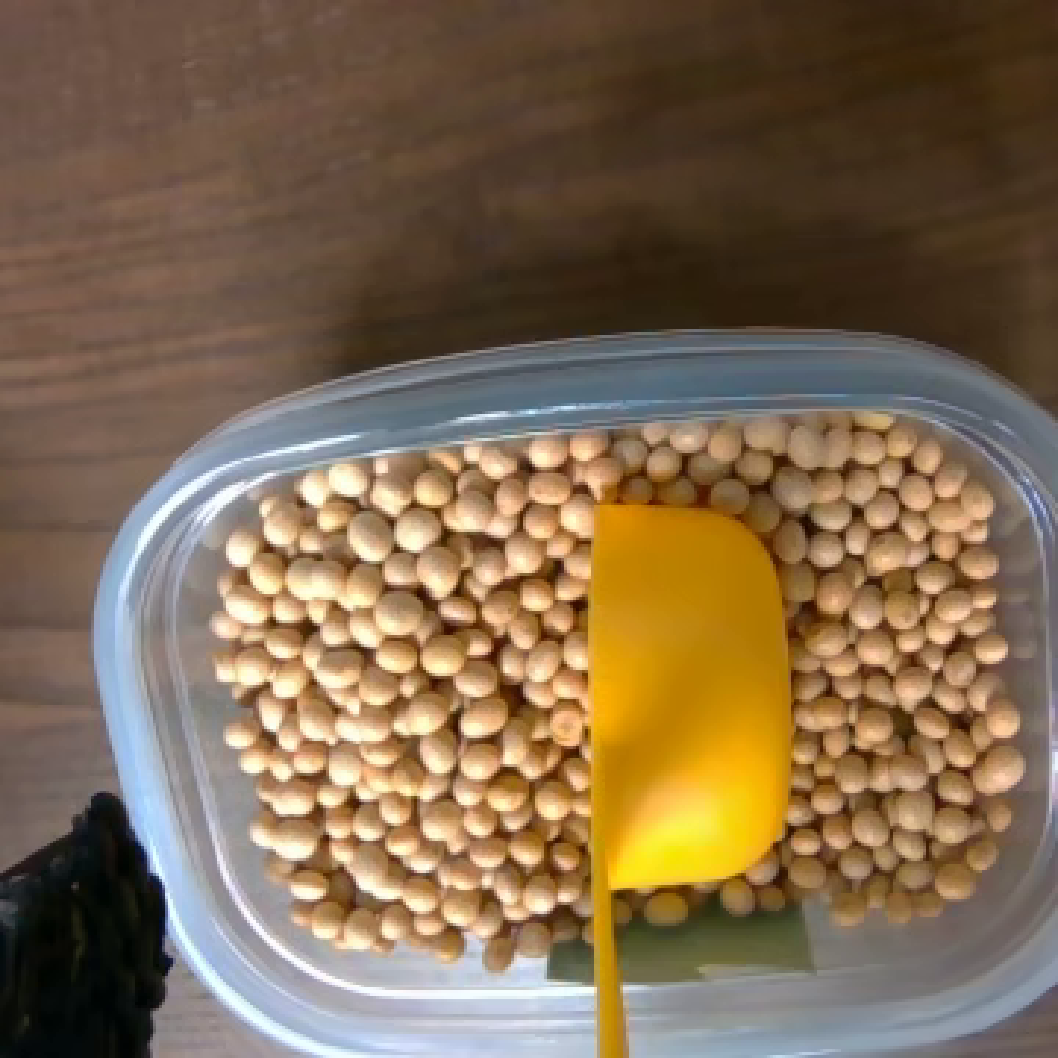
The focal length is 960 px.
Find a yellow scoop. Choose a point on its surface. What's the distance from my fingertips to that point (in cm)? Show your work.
Where the fingertips would meet: at (594, 874), depth ≈ 9.5 cm
Yellow scoop: at (686, 692), depth ≈ 14.8 cm
Ahead = object depth − fingertip depth = 14.8 − 9.5 = 5.3 cm
Right of the fingertips ≈ 1.4 cm
Down from the fingertips ≈ -0.9 cm
Straight-line distance = √(ahead² + right² + down²) = √(5.3² + 1.4² + (-0.9)²) = 5.6 cm
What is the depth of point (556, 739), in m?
0.166
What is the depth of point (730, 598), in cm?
15.3
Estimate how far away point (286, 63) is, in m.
0.196
